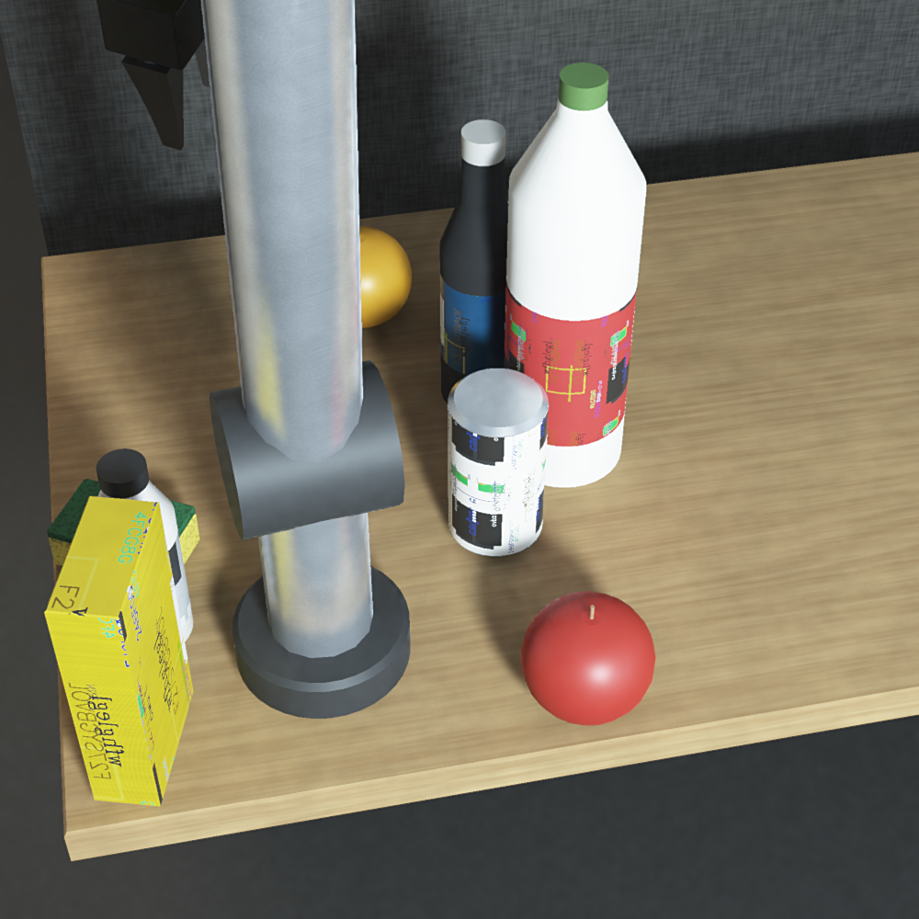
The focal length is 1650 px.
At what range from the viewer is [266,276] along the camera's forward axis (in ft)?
2.641

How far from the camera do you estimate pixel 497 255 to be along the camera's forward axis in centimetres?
114.4

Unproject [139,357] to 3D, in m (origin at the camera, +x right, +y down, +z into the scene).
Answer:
(-0.251, -0.080, 1.291)

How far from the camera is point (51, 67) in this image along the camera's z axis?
1451 mm

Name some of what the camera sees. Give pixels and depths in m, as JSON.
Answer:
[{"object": "box", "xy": [121, 649], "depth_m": 0.889}, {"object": "can", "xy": [496, 461], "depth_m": 1.070}]

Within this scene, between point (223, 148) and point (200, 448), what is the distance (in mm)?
483

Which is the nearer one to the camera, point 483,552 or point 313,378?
point 313,378

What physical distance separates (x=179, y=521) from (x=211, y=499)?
2.55 inches

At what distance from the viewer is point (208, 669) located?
1.068 meters

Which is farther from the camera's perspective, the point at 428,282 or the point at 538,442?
the point at 428,282

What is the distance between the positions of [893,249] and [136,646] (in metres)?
0.781

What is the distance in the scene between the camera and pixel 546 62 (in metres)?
1.550

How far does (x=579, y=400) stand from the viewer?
1130 millimetres

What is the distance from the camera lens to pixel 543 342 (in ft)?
3.606

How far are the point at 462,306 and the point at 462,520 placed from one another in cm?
15.9

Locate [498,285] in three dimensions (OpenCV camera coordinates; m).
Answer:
(0.027, -0.122, 1.158)

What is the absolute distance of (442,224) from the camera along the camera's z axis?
1417mm

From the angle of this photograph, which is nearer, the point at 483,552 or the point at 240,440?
the point at 240,440
